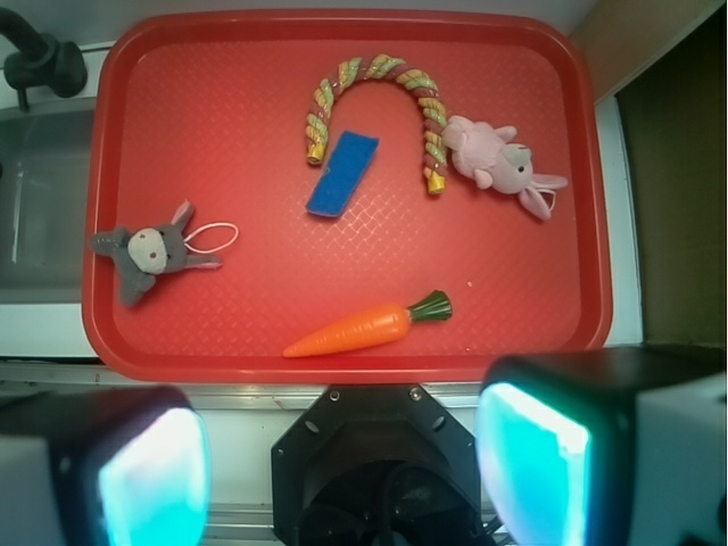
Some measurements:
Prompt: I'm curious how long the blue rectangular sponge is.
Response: Approximately 6.9 cm.

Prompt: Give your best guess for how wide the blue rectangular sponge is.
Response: Approximately 2.7 cm.

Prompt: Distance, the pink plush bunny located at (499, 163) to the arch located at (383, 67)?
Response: Approximately 12.2 cm.

